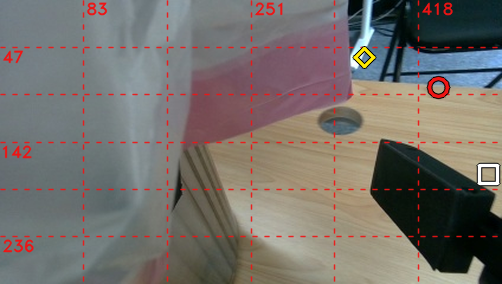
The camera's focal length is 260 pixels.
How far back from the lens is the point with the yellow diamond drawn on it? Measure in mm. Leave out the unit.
1495
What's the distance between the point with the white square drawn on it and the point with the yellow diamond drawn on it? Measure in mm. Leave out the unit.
1456
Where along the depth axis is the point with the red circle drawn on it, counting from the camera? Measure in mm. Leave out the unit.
304
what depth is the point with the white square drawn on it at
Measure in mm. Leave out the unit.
216
